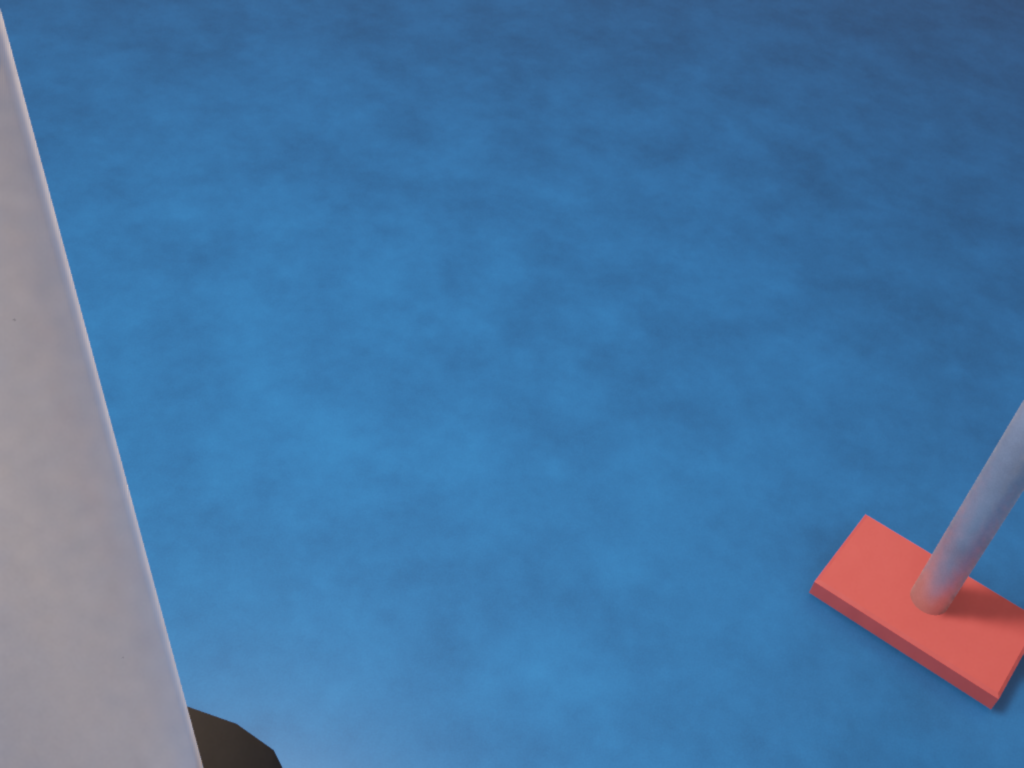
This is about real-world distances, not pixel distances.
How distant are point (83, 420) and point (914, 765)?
538mm

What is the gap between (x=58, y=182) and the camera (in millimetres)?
923

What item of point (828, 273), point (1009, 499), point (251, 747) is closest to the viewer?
point (251, 747)

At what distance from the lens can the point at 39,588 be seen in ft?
0.863

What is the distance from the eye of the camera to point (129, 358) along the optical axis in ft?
2.617

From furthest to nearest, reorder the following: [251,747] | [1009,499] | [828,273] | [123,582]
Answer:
[828,273], [1009,499], [251,747], [123,582]

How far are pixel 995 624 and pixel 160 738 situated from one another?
0.533 meters

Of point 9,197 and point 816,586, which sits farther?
point 816,586

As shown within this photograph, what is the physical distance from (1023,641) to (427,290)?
1.517 feet

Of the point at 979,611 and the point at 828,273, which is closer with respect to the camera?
the point at 979,611

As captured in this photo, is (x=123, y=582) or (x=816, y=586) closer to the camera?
(x=123, y=582)

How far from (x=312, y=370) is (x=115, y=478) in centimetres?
53.2

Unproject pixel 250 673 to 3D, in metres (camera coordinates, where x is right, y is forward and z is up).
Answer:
(-0.141, 0.641, -0.156)

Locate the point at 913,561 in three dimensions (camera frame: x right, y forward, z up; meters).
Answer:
(0.246, 0.732, -0.109)

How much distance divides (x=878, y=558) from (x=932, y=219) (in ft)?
1.351

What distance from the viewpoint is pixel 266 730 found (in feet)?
2.030

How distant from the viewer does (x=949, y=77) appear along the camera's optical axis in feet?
3.989

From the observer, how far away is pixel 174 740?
35.1cm

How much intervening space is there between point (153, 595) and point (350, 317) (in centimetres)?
53.6

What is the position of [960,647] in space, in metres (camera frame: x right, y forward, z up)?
(0.259, 0.690, -0.152)

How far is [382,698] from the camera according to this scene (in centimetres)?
64.0

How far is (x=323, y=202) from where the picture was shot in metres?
0.945

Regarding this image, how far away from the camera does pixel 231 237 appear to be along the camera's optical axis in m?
0.900
